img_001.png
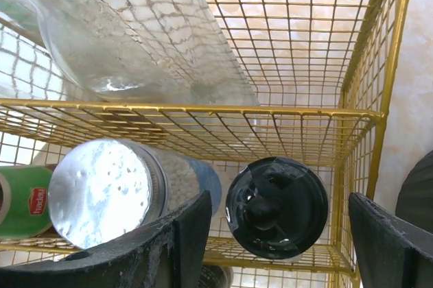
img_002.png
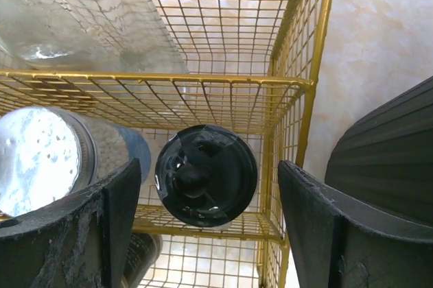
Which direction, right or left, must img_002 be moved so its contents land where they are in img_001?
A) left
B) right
B
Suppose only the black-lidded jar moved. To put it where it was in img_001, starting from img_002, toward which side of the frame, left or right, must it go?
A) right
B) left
A
